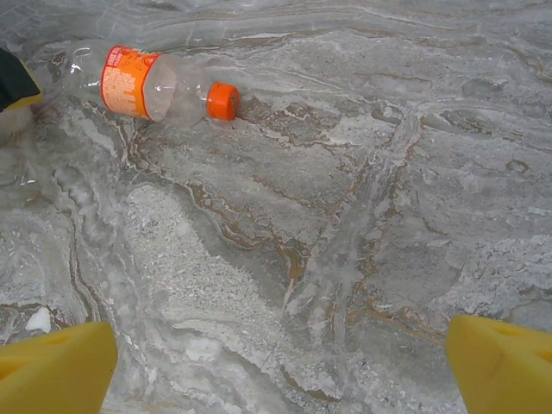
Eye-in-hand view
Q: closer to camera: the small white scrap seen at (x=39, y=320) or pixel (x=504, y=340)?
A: pixel (x=504, y=340)
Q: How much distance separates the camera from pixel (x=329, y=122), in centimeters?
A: about 29.0 cm
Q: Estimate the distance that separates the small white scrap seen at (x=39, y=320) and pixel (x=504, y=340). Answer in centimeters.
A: about 29.9 cm
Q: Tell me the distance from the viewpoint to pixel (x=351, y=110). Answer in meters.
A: about 0.291 m
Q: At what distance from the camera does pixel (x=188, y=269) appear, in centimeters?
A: about 25.2 cm
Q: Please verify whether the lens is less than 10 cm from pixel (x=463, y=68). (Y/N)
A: N
